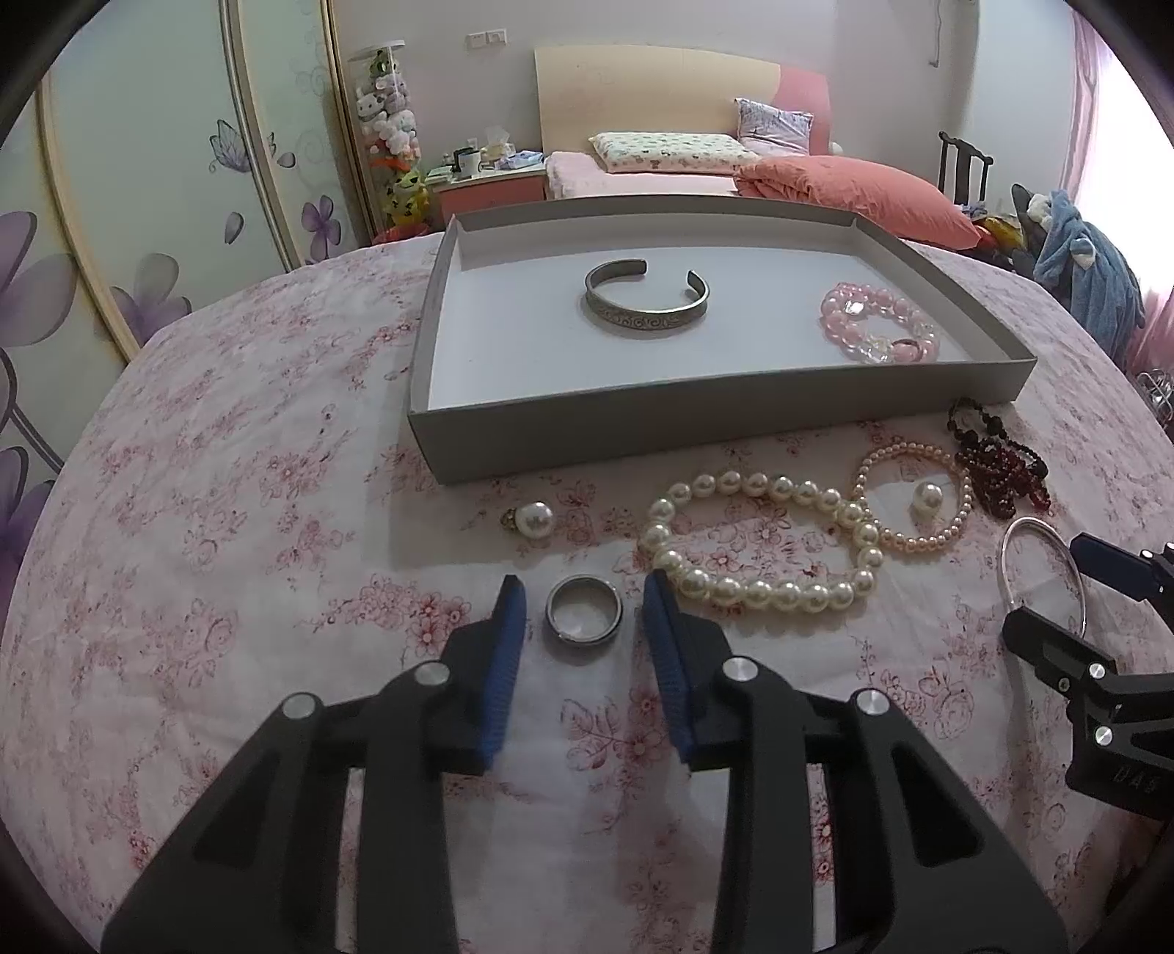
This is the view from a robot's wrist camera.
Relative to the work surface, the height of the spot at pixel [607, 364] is 0.0 cm.
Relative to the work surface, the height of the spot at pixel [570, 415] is 2.6 cm.
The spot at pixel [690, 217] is 1.6 cm above the work surface.
